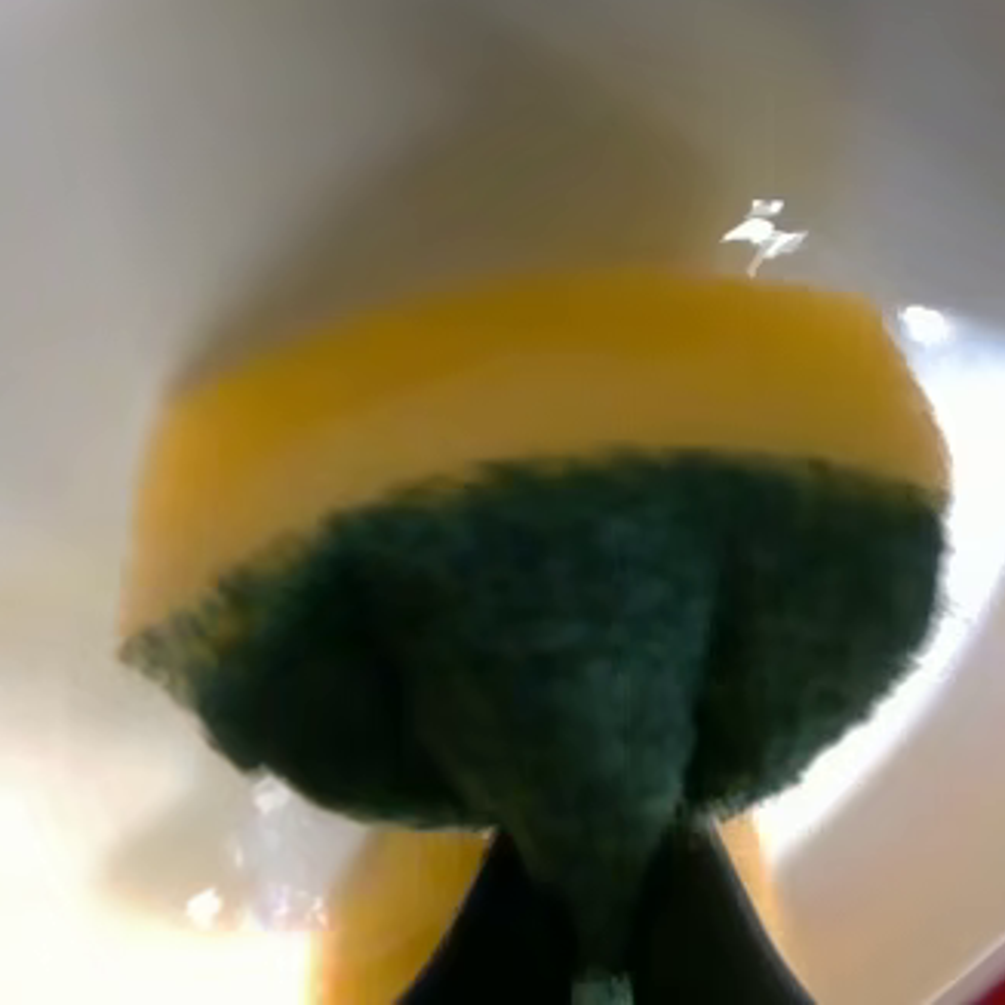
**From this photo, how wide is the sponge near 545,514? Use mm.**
Approximately 58 millimeters.

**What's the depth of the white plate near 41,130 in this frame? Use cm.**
Approximately 6.7 centimeters.

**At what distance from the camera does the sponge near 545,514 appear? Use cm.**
Approximately 6.6 centimeters.

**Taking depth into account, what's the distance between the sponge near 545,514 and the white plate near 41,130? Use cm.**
Approximately 4.3 centimeters.

